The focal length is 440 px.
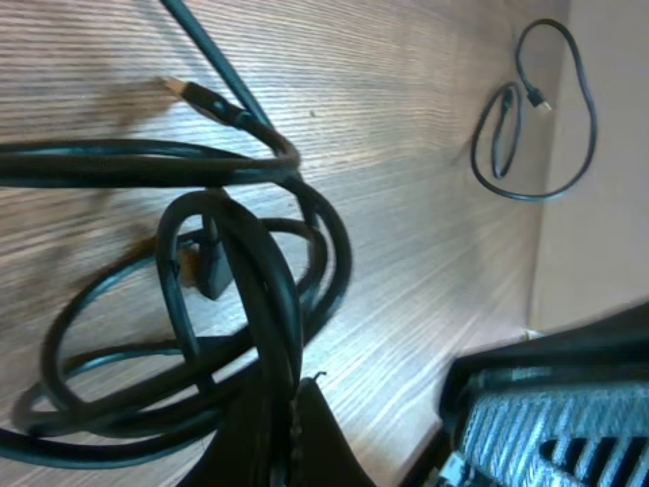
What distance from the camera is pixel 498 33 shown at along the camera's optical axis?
0.481 metres

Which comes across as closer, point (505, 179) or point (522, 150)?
point (505, 179)

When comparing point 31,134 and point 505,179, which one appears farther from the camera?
point 505,179

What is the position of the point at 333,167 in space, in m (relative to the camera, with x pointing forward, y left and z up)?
(0.275, -0.005, 0.048)

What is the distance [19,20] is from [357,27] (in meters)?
0.196

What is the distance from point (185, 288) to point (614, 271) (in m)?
0.816

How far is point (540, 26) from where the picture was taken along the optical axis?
0.607 meters

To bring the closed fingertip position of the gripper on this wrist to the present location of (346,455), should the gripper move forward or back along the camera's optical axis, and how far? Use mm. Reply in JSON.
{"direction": "back", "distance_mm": 32}

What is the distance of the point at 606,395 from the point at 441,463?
0.476 meters

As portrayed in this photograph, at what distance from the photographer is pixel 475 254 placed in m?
0.540

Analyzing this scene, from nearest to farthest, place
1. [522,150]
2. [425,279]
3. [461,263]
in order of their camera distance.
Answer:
[425,279] → [461,263] → [522,150]

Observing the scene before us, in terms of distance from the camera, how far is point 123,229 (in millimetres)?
167

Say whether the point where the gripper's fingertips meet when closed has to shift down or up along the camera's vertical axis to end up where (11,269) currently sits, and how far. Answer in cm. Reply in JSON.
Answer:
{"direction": "up", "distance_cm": 2.5}

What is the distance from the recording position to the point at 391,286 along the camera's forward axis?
14.56 inches

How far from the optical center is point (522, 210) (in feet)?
2.286

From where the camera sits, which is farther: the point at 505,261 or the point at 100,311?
the point at 505,261

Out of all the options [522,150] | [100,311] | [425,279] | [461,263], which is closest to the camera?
[100,311]

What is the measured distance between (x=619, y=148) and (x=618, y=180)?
0.052m

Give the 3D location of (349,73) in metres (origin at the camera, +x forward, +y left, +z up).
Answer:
(0.274, -0.015, 0.105)

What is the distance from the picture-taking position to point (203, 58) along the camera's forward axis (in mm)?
185

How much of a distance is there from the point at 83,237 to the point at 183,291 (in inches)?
2.11

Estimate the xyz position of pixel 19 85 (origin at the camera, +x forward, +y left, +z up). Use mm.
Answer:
(130, 97, 50)

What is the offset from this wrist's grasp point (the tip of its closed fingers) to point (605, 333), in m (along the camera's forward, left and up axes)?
(0.001, -0.068, 0.015)

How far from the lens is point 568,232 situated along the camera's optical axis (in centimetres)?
81.5

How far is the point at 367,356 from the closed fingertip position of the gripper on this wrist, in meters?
0.271

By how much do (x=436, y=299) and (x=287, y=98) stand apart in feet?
0.970

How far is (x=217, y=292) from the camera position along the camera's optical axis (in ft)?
0.668
